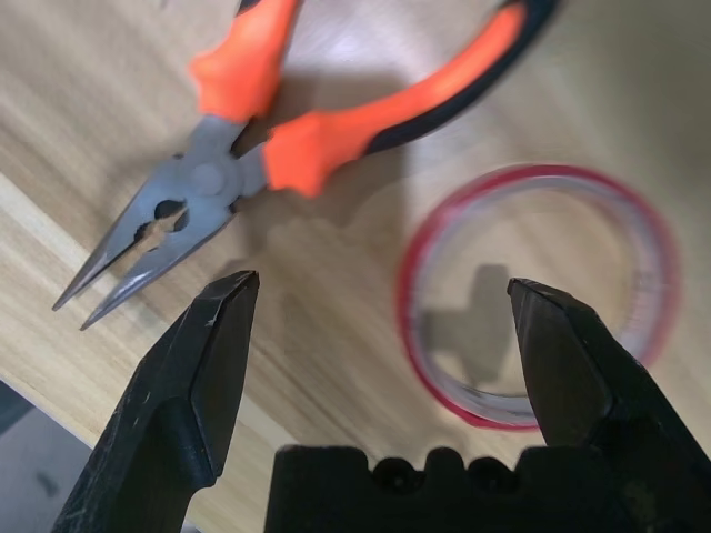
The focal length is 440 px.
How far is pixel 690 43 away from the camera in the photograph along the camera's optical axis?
4.84 inches

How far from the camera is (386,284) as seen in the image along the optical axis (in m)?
0.137

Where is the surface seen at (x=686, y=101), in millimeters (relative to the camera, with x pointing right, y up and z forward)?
(98, 47, 127)

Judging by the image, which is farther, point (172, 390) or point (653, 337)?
point (653, 337)

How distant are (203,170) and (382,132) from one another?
0.049m

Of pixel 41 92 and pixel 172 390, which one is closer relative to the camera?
pixel 172 390

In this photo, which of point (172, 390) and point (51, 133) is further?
point (51, 133)

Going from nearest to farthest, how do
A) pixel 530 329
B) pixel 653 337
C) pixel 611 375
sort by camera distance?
pixel 611 375, pixel 530 329, pixel 653 337

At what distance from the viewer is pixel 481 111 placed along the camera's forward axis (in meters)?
0.125

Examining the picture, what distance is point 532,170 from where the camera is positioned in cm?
13.0

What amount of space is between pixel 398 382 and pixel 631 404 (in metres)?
0.080

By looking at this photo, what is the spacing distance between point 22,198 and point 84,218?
0.058 ft

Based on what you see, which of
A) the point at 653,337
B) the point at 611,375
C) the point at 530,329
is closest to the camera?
the point at 611,375

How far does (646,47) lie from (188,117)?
129 millimetres

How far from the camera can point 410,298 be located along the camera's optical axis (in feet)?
0.454

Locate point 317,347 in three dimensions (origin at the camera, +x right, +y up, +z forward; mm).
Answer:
(-10, -27, 141)

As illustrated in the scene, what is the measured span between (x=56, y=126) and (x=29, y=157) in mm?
12

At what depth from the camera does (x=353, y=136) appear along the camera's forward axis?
0.120 meters

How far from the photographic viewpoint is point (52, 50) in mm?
117

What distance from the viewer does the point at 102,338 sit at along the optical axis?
13.8 cm

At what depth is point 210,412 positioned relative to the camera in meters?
0.093

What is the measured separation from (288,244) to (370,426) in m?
0.068

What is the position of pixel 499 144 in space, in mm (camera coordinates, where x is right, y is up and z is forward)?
(44, 35, 128)
